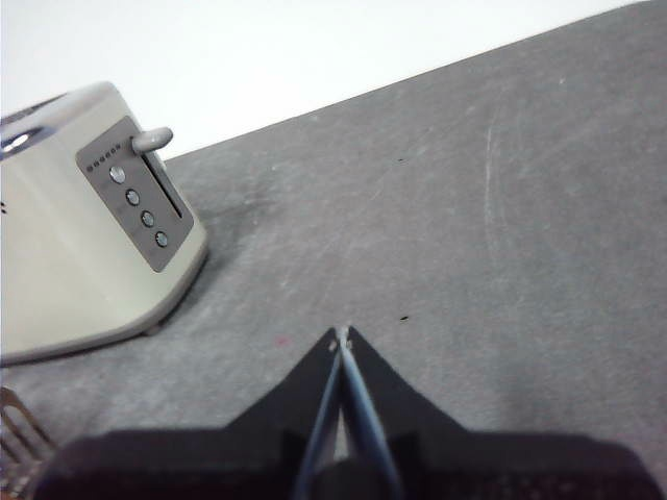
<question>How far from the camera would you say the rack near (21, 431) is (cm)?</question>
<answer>roughly 34 cm</answer>
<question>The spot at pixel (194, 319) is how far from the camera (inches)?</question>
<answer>roughly 15 in</answer>
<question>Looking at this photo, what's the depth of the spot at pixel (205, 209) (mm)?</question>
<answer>roughly 583 mm</answer>
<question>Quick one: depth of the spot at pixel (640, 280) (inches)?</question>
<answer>roughly 10 in</answer>
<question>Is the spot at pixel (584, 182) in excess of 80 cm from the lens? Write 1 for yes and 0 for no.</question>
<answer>0</answer>
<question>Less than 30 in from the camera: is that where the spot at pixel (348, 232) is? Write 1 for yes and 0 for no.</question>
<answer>1</answer>
